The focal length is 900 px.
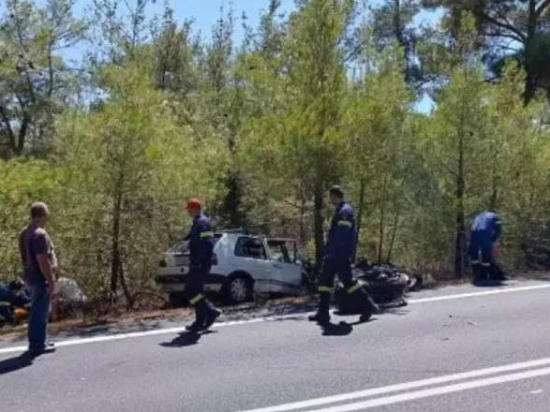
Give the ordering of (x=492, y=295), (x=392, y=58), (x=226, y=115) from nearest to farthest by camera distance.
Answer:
(x=492, y=295)
(x=392, y=58)
(x=226, y=115)

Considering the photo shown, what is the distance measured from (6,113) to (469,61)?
17.4m

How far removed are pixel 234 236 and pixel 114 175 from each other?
3139mm

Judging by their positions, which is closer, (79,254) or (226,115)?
(79,254)

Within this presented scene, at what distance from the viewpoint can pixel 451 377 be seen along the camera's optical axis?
851 centimetres

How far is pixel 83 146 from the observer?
15.1m

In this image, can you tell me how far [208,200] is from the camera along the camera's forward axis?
19.2 metres

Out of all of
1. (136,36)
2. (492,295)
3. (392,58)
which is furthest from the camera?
(136,36)

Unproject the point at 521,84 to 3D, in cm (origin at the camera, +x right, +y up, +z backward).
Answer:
(579, 285, -2105)

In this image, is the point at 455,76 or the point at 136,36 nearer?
the point at 455,76

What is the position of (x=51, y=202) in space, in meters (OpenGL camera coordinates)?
(-3.82, 0.06, -15.30)

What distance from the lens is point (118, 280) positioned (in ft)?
50.6

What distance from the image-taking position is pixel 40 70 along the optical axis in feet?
53.4

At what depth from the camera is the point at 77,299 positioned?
1441 centimetres

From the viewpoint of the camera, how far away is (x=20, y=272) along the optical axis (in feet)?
47.5

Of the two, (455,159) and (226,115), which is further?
(226,115)

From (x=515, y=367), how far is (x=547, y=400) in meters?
1.26

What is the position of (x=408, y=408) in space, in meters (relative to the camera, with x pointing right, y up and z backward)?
(1.11, -1.68, -7.43)

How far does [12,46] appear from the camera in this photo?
50.8 ft

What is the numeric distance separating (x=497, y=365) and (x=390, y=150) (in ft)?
28.3

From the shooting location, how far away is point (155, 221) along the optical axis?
1588 centimetres

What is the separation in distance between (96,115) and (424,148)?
23.7 ft

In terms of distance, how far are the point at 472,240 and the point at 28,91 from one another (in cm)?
1927
